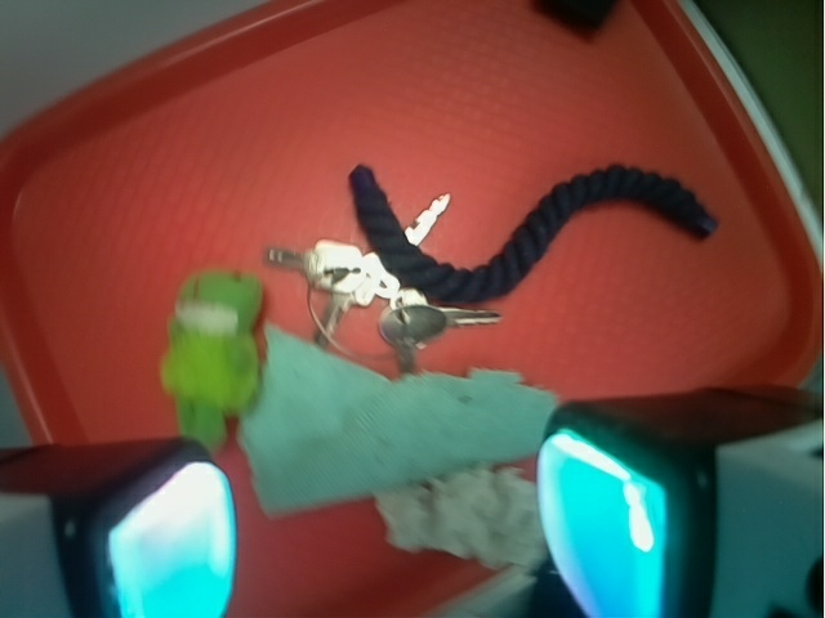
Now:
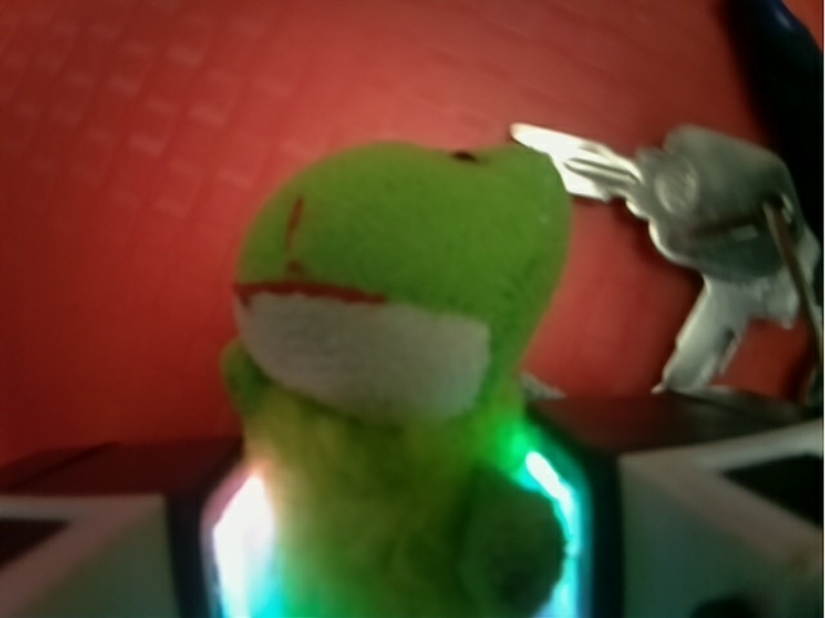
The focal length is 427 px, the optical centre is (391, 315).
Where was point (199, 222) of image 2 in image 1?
[163, 283]
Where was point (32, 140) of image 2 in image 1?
[106, 258]
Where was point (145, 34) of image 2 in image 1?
[144, 222]
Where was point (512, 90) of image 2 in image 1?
[263, 235]
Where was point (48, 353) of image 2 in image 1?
[113, 328]
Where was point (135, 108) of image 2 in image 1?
[142, 248]
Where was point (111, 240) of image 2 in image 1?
[135, 290]
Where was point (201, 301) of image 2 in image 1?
[164, 309]
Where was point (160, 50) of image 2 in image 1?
[149, 228]
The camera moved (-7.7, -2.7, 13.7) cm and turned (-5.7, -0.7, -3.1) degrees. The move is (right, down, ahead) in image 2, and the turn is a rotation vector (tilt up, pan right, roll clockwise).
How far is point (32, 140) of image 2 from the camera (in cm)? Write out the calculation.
Match in image 1: (106, 258)
Lens distortion: too large to triangulate
Depth ≈ 6.4 cm
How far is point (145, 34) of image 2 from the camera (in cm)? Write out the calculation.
Match in image 1: (144, 222)
Lens distortion: too large to triangulate
Depth ≈ 6.4 cm
